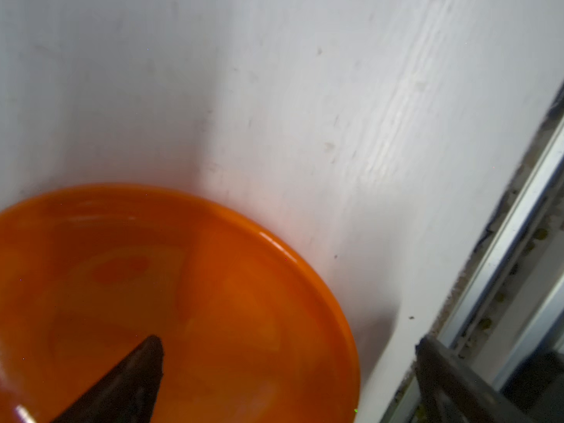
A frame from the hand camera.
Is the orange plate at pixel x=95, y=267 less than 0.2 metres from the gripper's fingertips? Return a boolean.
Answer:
true
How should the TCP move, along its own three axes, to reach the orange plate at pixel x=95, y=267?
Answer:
left: 0.068 metres / up: 0.025 metres / forward: 0.012 metres
